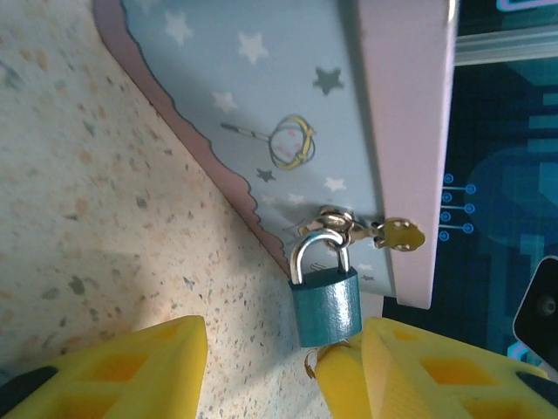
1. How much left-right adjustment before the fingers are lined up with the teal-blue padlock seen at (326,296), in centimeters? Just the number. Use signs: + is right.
1.5
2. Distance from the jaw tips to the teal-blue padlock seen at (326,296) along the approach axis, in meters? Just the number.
0.024
